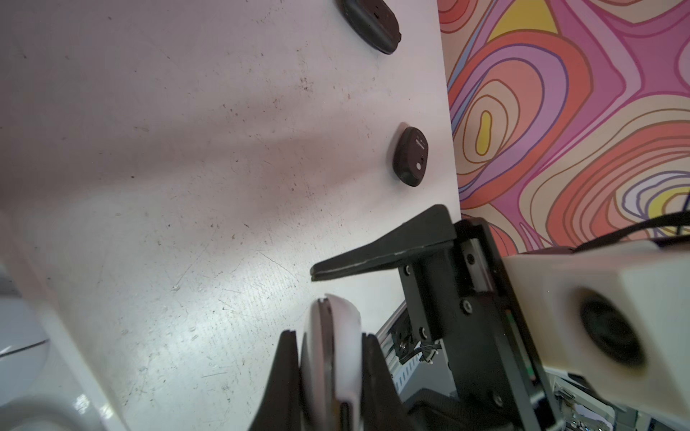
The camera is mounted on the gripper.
Tell me how far it is between the spot at pixel [177, 399] and the spot at pixel [222, 68].
(a) 0.399 meters
(b) 0.261 meters

b

Which is nearest the camera out of the spot at pixel [300, 207] and the spot at pixel [567, 185]?
(a) the spot at pixel [567, 185]
(b) the spot at pixel [300, 207]

b

Estimate the real-world distance between the spot at pixel [567, 185] and the spot at pixel [300, 207].
(a) 0.865 meters
(b) 0.555 meters
(c) 0.355 meters

b

Compute the depth of the spot at pixel [193, 274] in camera coordinates.
(a) 0.086 meters
(b) 0.301 meters
(c) 0.198 meters
(d) 0.131 meters

c

Is the spot at pixel [475, 165] located more distant from the camera compared to the spot at pixel [222, 68]?
(a) No
(b) Yes

b

how far is it the spot at pixel [475, 165] to the spot at pixel [305, 77]
(a) 1.171 meters
(b) 1.795 meters
(c) 0.764 meters
(d) 0.498 meters

d

Depth of the spot at pixel [305, 77] from the viewer?
(a) 0.533 meters
(b) 0.269 meters
(c) 0.379 meters
(d) 0.749 meters

b

Distance of the spot at pixel [177, 399] from camera < 0.1 meters?
(a) No
(b) Yes

a

